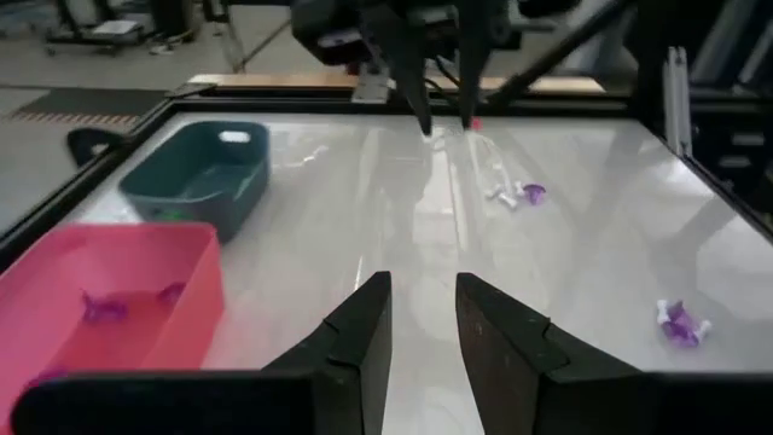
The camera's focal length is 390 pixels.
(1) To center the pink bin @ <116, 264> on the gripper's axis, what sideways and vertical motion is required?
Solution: Left: 228 millimeters and down: 82 millimeters
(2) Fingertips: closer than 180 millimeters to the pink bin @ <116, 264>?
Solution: No
